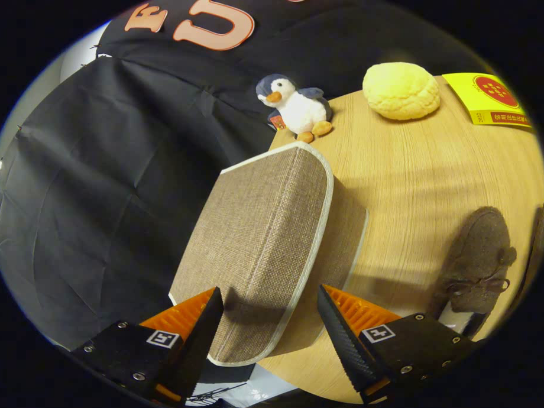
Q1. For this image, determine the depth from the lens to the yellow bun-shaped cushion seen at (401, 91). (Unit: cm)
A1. About 21.1 cm.

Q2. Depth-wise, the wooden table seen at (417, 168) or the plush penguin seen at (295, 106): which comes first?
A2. The nearer one is the wooden table.

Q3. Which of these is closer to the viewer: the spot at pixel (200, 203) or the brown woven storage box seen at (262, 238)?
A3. The brown woven storage box seen at (262, 238) sits closer.

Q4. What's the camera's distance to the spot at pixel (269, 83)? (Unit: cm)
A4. The camera is 35.9 cm from the spot at pixel (269, 83).

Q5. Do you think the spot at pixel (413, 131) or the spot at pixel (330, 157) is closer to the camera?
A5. The nearer one is the spot at pixel (413, 131).

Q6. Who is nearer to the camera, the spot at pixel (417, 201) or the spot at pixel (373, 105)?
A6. Should be the spot at pixel (417, 201).

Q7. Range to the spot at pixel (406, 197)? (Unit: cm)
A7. Close to 24.3 cm.

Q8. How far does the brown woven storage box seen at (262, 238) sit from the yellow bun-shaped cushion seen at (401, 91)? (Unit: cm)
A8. Looks like 33.6 cm.

